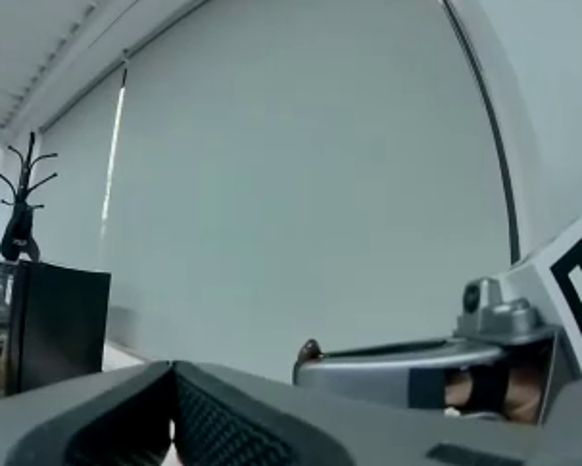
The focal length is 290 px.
Depth check: which is nearer the camera, pixel 429,256 or pixel 47,129?
Answer: pixel 429,256
How far is pixel 41,242 from me, looking through this camera? Give it in meters. Digits only.
Answer: 1.79
Okay, pixel 210,256 versus pixel 83,158: which one's closer to the camera?
Answer: pixel 210,256
how far is pixel 41,242 from pixel 185,37 in real life
Give it in meters. Digits only.
Answer: 1.99
Give me the direct distance from pixel 47,129 to pixel 429,256. Give it in meters. Digits only.
Answer: 3.29
Depth reading at pixel 27,35? Give it in meters. Digits only.
Answer: 1.34
Guess how far pixel 185,37 is from the lens. Give it in meters. Digits only.
Answer: 1.33
Quick check: how far is pixel 83,158 from pixel 27,35? Give it in meters. Digits only.
Answer: 1.21
